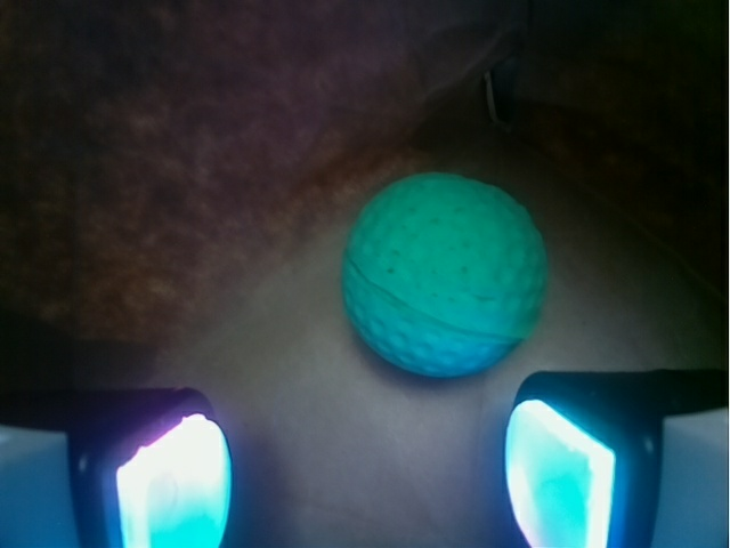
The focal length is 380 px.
So how far away from us is point x=491, y=176 in this picture?
Answer:
Maybe 10.6 cm.
Compute the depth of point x=479, y=161 in camera coordinates.
Answer:
10.7 cm.
Can you tell how far point x=347, y=207 is from the camera?
Answer:
About 10.9 cm from the camera.
